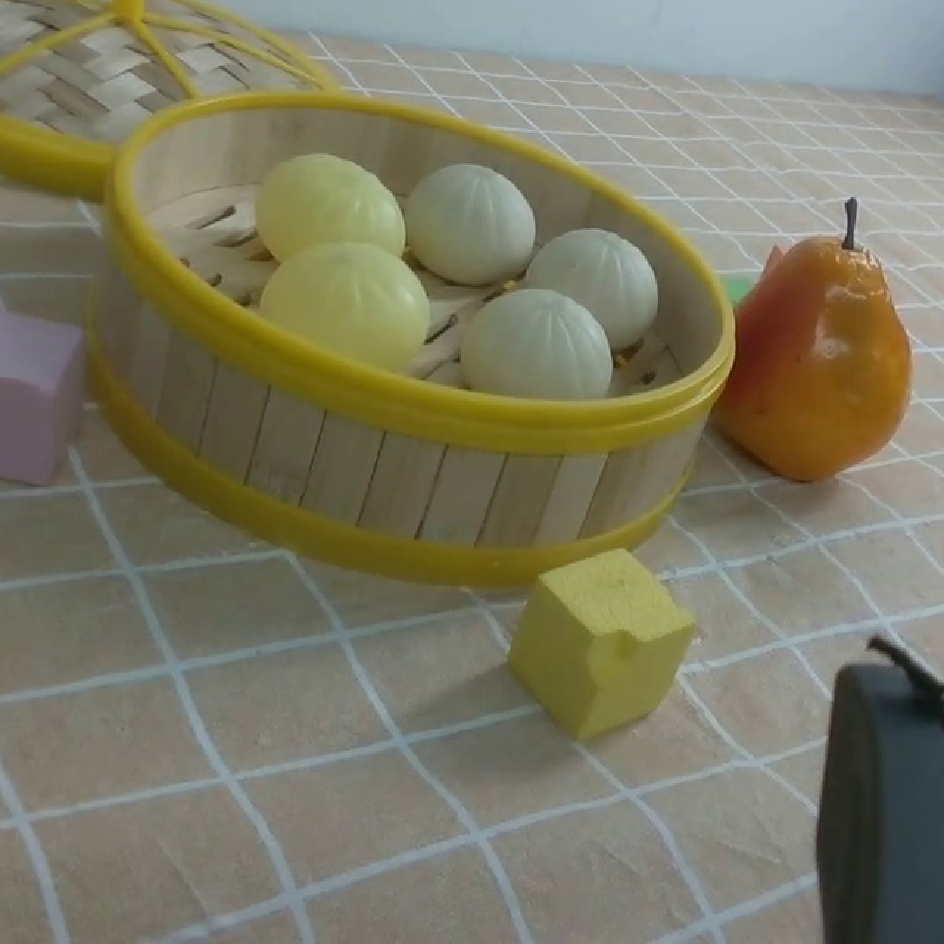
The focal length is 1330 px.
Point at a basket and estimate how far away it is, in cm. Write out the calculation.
Position in the image: (427, 482)
Opposite edges: (111, 252), (700, 436)
Apparent size = √((700 - 111)² + (436 - 252)²) = 617 px
True size ≈ 19.4 cm
Depth = focal length · true size / apparent size = 1330 · 19.4 / 617 = 41.8 cm
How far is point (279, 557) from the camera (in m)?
0.395
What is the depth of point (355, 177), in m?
0.477
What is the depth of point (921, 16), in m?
1.077
